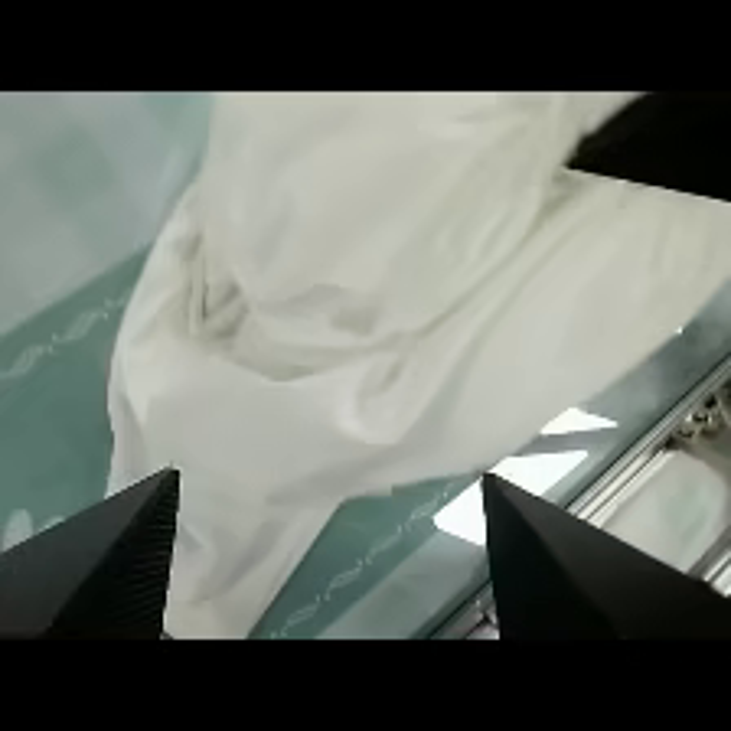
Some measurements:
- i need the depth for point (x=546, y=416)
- 54.6 centimetres
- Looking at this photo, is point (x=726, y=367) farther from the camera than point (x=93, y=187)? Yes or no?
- Yes
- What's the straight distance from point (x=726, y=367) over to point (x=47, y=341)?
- 49.0 centimetres
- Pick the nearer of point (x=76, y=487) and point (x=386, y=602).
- Point (x=76, y=487)
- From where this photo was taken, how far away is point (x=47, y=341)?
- 41.9 centimetres
